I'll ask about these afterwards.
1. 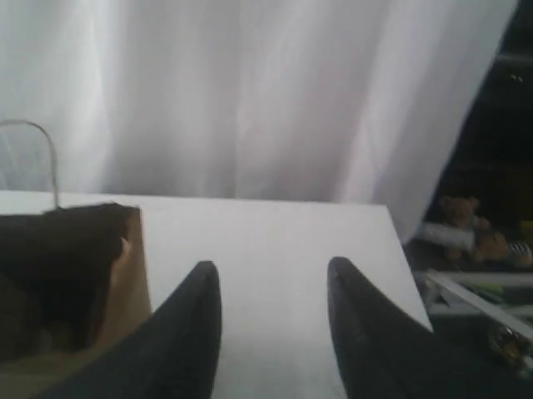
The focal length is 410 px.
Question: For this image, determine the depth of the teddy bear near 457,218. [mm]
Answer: 1448 millimeters

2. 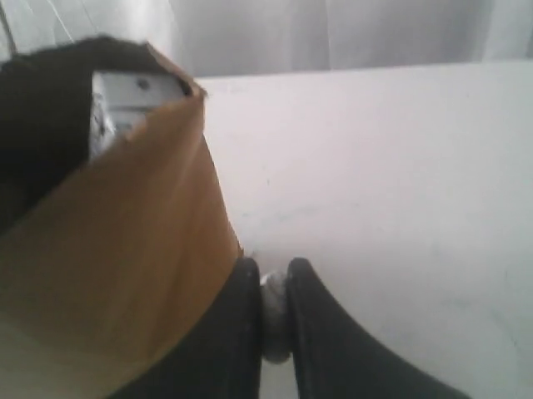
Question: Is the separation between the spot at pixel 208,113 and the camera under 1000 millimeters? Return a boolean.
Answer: True

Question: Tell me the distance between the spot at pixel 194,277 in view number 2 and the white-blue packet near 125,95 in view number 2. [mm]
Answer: 138 millimeters

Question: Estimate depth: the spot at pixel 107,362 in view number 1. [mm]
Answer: 72 millimeters

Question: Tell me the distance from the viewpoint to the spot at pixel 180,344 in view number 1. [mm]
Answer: 77 millimeters

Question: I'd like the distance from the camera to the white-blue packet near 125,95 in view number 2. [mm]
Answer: 207 millimeters

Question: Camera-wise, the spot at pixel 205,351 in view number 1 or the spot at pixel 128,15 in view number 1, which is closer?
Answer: The spot at pixel 205,351 in view number 1

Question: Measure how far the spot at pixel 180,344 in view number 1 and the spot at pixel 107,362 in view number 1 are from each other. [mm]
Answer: 13 millimeters

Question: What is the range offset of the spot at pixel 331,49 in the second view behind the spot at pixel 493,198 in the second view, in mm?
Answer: 254 millimeters

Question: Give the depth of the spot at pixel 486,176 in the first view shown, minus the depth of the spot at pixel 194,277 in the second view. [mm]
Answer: 1277 millimeters

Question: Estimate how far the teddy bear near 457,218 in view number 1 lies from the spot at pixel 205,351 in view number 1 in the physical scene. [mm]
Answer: 1516 millimeters

